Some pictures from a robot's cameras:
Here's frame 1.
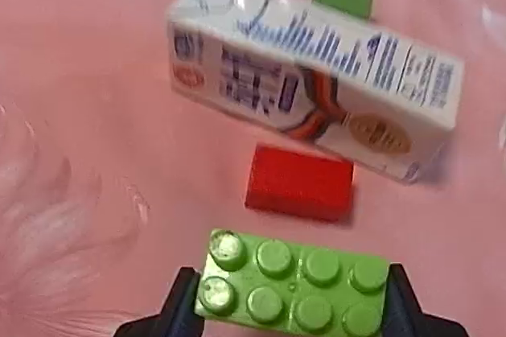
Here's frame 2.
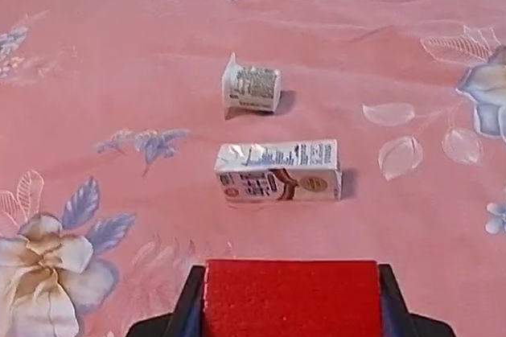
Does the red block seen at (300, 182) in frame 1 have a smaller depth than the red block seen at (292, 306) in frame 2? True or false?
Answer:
false
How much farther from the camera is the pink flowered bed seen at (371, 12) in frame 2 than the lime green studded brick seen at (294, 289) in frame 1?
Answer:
61.7 centimeters
